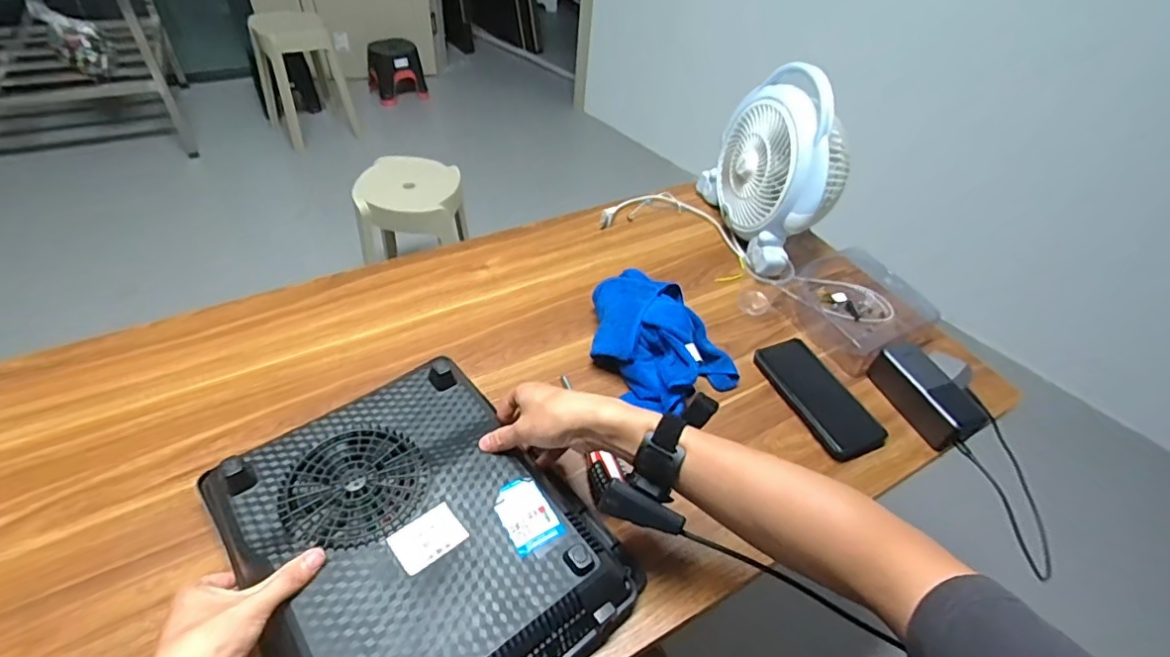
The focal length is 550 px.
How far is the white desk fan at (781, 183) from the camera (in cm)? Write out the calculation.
Edge pixels: (829, 78), (726, 227)
Actual size ≈ 27.2 cm
Size in pixels = √((829 − 726)² + (227 − 78)²) = 181 px
Depth = focal length × actual size / size in pixels = 550 × 27.2 / 181 = 82.7 cm
